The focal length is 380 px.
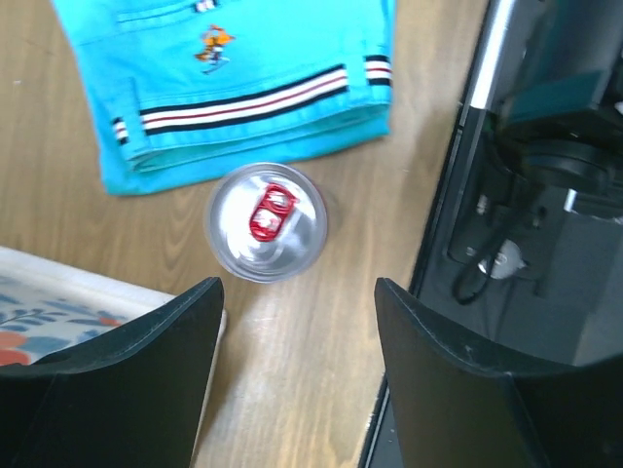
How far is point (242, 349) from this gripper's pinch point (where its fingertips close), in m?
0.180

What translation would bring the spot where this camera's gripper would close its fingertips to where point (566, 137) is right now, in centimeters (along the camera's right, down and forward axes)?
(11.1, -6.1, 0.8)

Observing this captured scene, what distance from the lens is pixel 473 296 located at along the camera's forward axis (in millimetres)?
279

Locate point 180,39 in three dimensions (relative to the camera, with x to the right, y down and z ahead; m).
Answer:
(-0.096, -0.142, 0.270)

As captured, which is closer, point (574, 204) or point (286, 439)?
point (574, 204)

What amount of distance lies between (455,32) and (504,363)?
277 mm

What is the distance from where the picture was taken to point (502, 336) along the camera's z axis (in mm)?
284

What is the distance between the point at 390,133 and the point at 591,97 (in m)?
0.159

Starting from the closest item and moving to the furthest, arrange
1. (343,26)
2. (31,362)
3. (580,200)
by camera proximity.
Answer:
(31,362), (343,26), (580,200)

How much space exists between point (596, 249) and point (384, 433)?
8.27 inches

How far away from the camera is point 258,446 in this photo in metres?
0.312

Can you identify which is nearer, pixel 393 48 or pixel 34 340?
pixel 34 340

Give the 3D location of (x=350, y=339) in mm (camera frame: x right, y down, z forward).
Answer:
(29, 79, 298)

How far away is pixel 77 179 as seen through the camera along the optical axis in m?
0.311

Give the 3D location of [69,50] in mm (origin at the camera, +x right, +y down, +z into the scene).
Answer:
(-197, -152, 304)

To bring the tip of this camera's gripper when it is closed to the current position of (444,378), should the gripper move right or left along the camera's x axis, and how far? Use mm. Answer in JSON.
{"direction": "right", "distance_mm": 31}

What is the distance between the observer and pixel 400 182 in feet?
0.937

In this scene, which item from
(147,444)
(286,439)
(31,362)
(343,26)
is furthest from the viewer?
(286,439)

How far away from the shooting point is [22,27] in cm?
30.7

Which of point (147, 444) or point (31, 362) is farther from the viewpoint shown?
point (31, 362)

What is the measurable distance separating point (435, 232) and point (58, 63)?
32.9 centimetres

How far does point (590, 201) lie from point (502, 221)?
65 millimetres

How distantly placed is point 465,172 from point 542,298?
0.359ft

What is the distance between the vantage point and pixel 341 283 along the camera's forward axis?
0.295m

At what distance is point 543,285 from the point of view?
278 mm

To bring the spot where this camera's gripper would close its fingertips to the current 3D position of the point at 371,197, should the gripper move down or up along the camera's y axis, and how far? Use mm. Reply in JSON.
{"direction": "up", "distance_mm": 50}

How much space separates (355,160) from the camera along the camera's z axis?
0.288 metres
